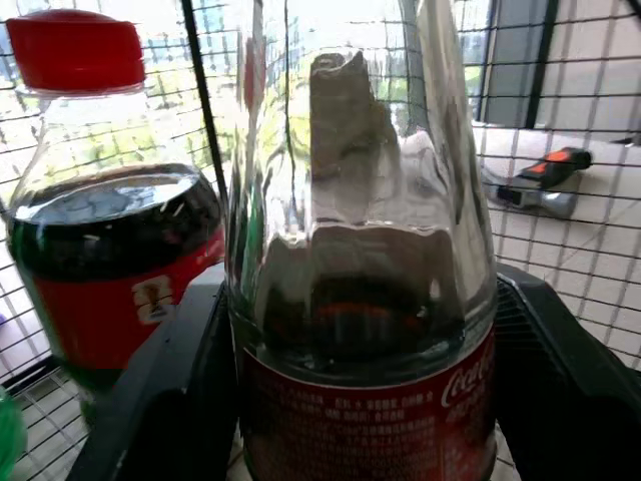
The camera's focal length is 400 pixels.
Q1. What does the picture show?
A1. A black gripper is around a Coca-Cola bottle inside a wire mesh enclosure, with a red-capped bottle of dark drink on the left and a tool with a black and orange handle in the background.

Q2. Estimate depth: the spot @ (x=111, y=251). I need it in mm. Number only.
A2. 106

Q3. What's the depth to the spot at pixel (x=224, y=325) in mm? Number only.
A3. 70

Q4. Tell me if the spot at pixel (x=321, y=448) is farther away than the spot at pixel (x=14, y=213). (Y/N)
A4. N.

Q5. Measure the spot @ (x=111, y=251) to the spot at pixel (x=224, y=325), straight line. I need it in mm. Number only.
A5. 55

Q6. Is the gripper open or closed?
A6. The gripper is partly open, with its two black fingers on either side of a bottle.

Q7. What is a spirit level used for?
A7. It is used to check whether a surface is perfectly horizontal or vertical.

